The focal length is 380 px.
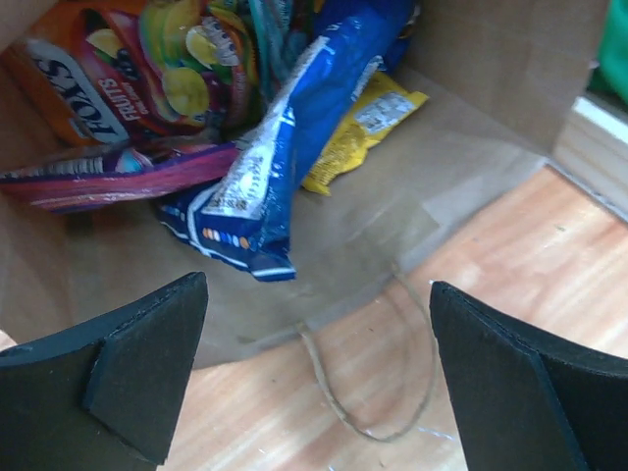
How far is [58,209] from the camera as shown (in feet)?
0.676

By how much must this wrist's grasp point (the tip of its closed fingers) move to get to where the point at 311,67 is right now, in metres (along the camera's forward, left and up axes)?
(0.038, 0.003, 0.103)

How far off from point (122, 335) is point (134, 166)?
0.484 feet

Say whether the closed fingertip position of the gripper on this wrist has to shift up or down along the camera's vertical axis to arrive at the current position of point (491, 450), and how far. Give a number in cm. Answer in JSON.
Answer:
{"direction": "down", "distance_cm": 3.5}

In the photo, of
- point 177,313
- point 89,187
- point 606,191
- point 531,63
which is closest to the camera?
point 177,313

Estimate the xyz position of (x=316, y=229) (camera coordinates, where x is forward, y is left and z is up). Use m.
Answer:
(0.294, 0.003, 0.008)

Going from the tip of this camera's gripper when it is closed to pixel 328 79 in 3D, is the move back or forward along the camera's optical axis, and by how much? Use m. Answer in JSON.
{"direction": "forward", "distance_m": 0.046}

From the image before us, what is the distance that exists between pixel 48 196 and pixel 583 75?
292 millimetres

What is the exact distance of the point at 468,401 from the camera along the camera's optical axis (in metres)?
0.110

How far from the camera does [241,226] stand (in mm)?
175

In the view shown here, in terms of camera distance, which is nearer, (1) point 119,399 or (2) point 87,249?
(1) point 119,399

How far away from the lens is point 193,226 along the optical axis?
0.218 metres

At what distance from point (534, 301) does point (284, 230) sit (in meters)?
0.191

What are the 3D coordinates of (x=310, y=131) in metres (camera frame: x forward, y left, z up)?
(0.204, 0.005, 0.057)

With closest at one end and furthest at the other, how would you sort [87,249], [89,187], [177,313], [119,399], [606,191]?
[119,399], [177,313], [89,187], [87,249], [606,191]

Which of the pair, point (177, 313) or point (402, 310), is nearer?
point (177, 313)

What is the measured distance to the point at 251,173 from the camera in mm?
176

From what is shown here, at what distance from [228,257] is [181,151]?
77 mm

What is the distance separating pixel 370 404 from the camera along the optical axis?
231 mm

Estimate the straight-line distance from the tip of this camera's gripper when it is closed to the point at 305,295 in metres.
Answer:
0.121

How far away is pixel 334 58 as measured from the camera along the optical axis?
7.60 inches

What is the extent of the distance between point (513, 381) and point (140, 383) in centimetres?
8.9

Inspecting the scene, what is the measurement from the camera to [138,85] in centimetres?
26.2

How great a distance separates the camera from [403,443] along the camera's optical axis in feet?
0.722

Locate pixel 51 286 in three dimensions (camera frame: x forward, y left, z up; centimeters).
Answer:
(20.0, 14.2, -2.5)

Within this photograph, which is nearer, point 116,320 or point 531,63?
point 116,320

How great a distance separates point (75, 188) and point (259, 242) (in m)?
0.110
